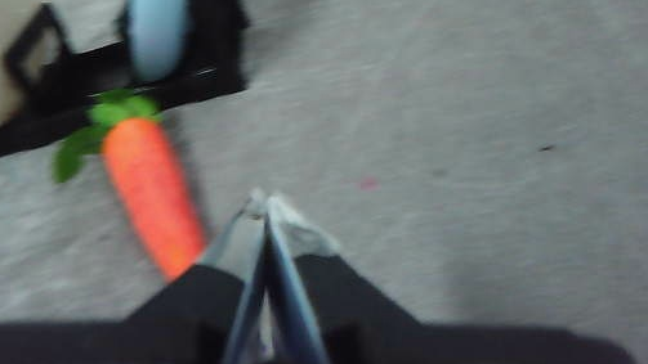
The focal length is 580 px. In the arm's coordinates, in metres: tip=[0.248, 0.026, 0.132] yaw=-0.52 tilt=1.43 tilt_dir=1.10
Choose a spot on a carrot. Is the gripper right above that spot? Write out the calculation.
Carrot: at (152, 184)
Going straight down, the gripper lands: below the image
Gap right in the image: about -0.093 m
Gap up in the image: about 0.151 m
Image right, in the arm's axes = (cos(yaw), sin(yaw)) = (cos(-0.52), sin(-0.52)) = (0.868, -0.497)
Image up, in the arm's axes = (-sin(yaw), cos(yaw)) = (0.497, 0.868)
Move = gap right * image right + gap up * image up = -0.093 * (0.868, -0.497) + 0.151 * (0.497, 0.868) = (-0.006, 0.177) m
Goal = tip + move = (0.248, 0.026) + (-0.006, 0.177) = (0.242, 0.203) m
Distance to move = sqrt((-0.006)^2 + 0.177^2) = 0.177 m
Lined up (within 0.02 m)? 0.177 >= 0.02, so no
